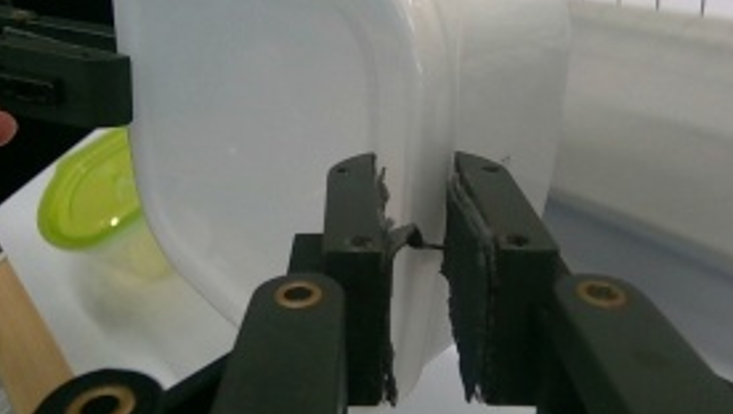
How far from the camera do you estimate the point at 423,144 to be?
9.8cm

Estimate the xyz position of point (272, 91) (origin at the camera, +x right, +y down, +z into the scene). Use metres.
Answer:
(-0.023, -0.028, 0.140)

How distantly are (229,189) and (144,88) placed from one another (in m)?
0.047

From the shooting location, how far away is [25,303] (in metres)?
0.423

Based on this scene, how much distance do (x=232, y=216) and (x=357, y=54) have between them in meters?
0.087

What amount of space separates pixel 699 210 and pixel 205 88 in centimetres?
22.2

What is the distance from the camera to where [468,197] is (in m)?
0.091

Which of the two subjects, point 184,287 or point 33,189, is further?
point 33,189

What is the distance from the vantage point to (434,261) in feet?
0.361

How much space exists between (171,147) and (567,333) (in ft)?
0.492

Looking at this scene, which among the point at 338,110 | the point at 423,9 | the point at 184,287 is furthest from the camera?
the point at 184,287

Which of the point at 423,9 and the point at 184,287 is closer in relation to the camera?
the point at 423,9

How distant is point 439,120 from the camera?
98 millimetres

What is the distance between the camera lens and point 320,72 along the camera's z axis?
12.0cm

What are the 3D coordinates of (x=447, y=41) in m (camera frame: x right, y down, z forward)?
(0.014, -0.028, 0.095)

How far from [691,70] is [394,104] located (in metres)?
0.281

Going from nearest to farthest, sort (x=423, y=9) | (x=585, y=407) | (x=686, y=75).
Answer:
(x=585, y=407) < (x=423, y=9) < (x=686, y=75)

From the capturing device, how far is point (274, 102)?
141 millimetres

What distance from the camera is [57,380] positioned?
36.6 cm

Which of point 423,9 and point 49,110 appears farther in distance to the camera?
point 49,110

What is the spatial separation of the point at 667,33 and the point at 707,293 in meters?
0.165

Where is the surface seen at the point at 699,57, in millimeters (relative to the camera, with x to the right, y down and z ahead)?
(185, -84, 316)

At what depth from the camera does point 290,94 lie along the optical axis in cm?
13.3
